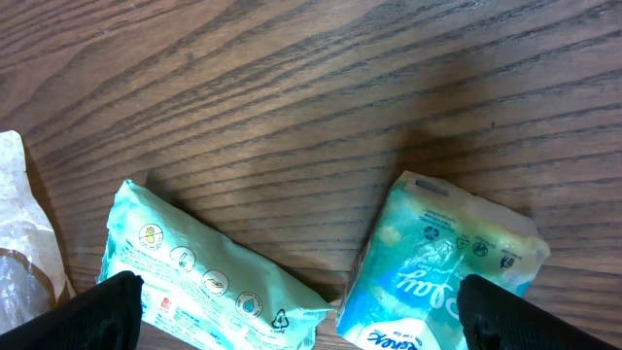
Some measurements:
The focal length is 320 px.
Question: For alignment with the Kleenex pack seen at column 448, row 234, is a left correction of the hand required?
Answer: No.

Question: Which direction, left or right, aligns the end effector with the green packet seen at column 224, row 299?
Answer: I'm going with left.

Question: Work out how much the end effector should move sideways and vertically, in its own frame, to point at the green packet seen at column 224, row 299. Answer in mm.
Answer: The gripper should go 39 mm left and 43 mm down.

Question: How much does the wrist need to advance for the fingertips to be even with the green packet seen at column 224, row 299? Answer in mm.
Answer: 36 mm forward.

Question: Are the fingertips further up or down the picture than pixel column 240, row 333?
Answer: The fingertips are further up in the picture.

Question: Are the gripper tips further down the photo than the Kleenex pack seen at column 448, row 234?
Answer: Yes.

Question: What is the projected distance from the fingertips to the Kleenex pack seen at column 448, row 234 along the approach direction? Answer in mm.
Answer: About 14 mm along the axis.

